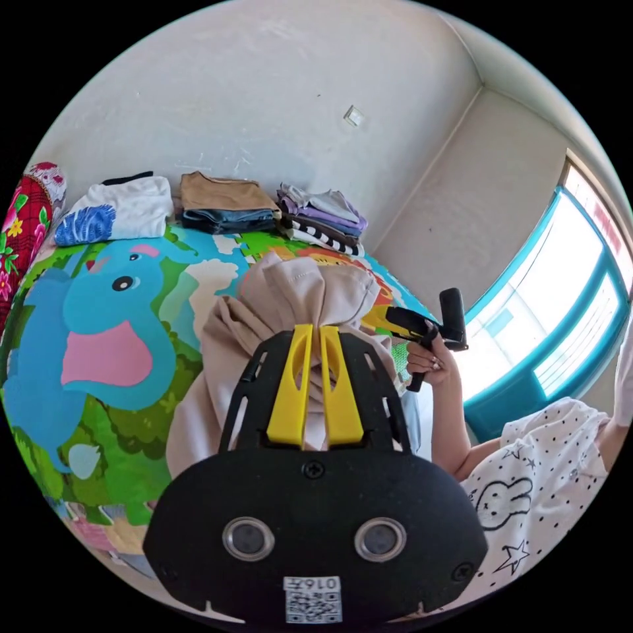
Estimate depth: the point at (168, 246). Measure in millimetres. No need to be exact.
349 mm.
Estimate depth: the point at (337, 358). Measure in millimetres. No need to be exact.
94 mm.
Estimate depth: the point at (468, 272). Measure in millimetres. No need to be exact.
1140 mm.
Estimate depth: the point at (181, 326). Measure in millimetres. No need to be exact.
244 mm.
